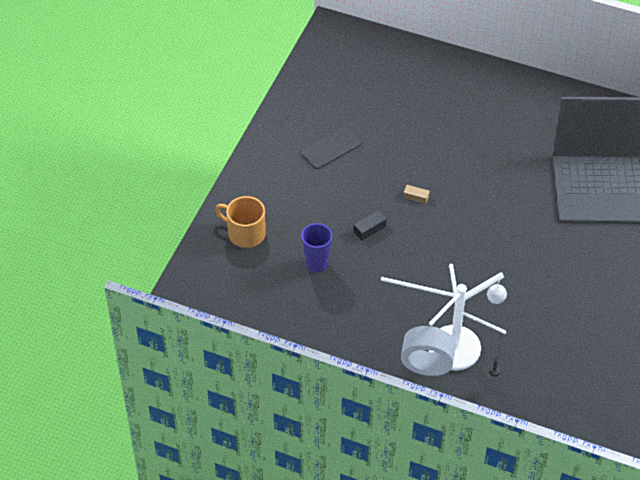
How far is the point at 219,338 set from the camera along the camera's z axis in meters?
3.36

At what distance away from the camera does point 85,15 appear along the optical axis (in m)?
5.30

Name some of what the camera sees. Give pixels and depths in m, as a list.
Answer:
- box (369, 225): 3.732 m
- block (416, 194): 3.802 m

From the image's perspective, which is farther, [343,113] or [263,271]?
[343,113]

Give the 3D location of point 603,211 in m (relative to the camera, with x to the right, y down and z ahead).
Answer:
(0.669, -0.067, 3.783)

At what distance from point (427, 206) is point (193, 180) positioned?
123.5 centimetres

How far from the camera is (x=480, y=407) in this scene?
126.22 inches

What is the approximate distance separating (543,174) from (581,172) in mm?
91

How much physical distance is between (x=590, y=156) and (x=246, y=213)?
849mm

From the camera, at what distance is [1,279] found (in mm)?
4630

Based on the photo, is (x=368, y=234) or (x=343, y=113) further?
(x=343, y=113)

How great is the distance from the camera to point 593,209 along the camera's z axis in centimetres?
378.7

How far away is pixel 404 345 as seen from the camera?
3275 mm

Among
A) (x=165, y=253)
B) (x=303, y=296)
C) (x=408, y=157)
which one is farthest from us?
(x=165, y=253)

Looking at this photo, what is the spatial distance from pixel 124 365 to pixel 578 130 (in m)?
1.21

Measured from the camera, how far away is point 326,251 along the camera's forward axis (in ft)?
11.90

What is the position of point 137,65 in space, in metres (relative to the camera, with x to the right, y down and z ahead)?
(-0.587, -0.561, 5.156)

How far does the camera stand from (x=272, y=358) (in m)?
3.34
